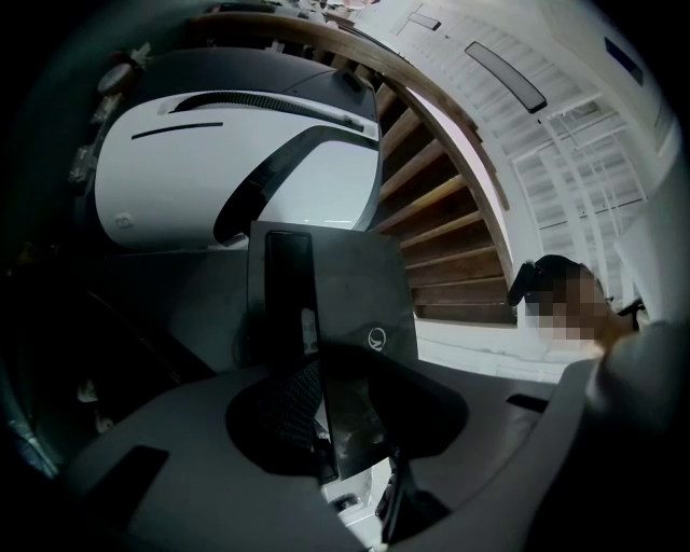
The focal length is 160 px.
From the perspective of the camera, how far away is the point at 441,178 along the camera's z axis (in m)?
1.021

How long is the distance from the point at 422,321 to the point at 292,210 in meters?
2.130

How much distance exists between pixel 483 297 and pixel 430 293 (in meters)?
0.648

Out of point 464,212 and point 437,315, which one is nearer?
point 464,212

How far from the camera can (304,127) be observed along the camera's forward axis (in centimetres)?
32.9

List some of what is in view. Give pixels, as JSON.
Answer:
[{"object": "round emblem", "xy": [375, 339]}]

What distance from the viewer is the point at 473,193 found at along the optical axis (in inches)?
34.45

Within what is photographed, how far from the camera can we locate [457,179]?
929mm

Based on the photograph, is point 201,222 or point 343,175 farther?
point 343,175

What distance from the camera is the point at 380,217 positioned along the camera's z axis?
5.672ft

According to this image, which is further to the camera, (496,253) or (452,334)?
(452,334)

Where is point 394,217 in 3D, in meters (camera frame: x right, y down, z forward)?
(0.495, -0.529, 1.560)

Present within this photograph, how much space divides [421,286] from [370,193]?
5.474 feet

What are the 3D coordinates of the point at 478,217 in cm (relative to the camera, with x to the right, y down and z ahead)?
(100.4, -39.6, 99.4)

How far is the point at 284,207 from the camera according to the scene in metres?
0.374

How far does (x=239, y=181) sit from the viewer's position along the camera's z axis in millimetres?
293

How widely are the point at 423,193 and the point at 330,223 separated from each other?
3.642 ft

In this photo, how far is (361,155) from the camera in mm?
421
